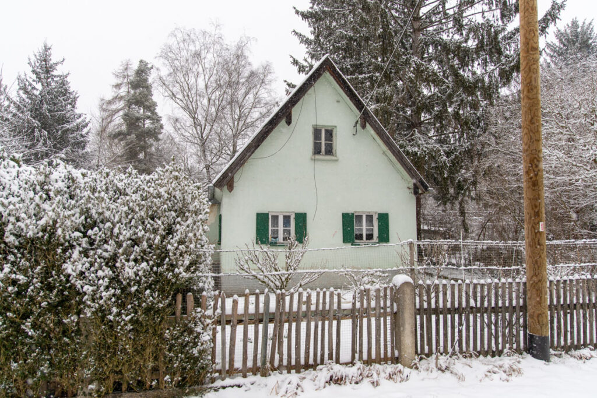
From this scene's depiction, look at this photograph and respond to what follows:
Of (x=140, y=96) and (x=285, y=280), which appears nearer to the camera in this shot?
(x=285, y=280)

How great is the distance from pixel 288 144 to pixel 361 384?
25.8ft

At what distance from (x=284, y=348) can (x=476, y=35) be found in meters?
14.8

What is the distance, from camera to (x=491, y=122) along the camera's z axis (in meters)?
14.9

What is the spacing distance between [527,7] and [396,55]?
33.4 feet

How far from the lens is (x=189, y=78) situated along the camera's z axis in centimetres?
2253

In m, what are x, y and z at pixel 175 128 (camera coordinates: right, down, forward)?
(-8.58, -4.91, 23.52)

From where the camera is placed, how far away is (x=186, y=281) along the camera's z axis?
3.87 meters

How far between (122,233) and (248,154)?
6.50m

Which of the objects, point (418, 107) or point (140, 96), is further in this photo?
point (140, 96)

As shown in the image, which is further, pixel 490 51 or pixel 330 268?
pixel 490 51

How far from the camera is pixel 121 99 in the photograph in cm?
2780

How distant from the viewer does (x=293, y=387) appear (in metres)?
3.83

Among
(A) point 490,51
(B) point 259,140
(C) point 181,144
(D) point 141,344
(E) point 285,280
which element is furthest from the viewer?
(C) point 181,144

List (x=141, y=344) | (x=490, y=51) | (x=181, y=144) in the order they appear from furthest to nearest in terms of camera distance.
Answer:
(x=181, y=144) → (x=490, y=51) → (x=141, y=344)

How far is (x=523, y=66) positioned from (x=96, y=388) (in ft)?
22.1

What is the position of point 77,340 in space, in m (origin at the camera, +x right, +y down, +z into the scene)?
(-2.26, 1.44, 3.46)

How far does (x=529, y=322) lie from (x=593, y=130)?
9.86m

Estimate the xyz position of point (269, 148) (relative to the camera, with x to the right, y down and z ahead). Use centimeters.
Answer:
(-90, -157, 1057)

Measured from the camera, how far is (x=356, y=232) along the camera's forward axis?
11.1 meters

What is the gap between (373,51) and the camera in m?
14.3

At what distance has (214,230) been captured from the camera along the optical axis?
49.6 ft

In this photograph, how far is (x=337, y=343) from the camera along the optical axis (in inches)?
168
